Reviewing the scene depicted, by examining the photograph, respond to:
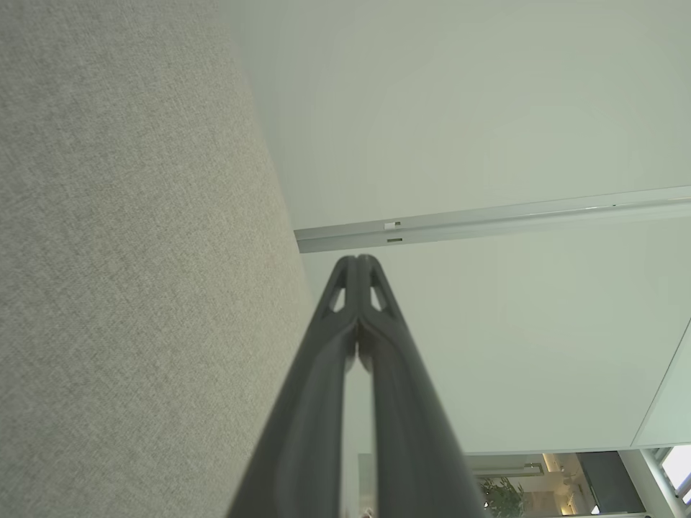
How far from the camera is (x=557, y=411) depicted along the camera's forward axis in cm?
102.6

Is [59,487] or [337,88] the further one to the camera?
[337,88]

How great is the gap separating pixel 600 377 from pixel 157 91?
45.97 inches

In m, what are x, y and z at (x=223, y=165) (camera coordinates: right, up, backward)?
(-0.099, 0.077, -0.284)

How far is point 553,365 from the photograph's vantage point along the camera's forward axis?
36.73 inches

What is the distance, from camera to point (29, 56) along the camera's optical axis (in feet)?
0.457

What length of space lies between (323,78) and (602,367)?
39.20 inches

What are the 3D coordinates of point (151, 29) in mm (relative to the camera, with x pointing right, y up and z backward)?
(-124, 147, -214)

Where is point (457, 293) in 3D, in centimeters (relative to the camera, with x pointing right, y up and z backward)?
(26.9, -8.1, -84.2)

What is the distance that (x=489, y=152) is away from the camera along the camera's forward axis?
25.65 inches

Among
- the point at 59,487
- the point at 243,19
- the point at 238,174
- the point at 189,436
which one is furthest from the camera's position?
the point at 243,19

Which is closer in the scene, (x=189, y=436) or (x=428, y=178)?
(x=189, y=436)

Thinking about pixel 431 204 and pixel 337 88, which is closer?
pixel 337 88

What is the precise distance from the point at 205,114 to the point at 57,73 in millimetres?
121

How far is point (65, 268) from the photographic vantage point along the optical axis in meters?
0.151

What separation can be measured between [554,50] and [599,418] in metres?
1.027

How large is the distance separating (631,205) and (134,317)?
85.0 centimetres

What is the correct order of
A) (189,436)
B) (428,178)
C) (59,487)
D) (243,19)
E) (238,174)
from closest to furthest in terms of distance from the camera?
(59,487)
(189,436)
(238,174)
(243,19)
(428,178)

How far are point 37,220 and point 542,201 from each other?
76.6cm

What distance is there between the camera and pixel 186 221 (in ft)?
0.759

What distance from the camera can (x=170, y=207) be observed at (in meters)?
0.219

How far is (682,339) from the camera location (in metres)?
0.847

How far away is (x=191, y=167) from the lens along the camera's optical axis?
9.49 inches
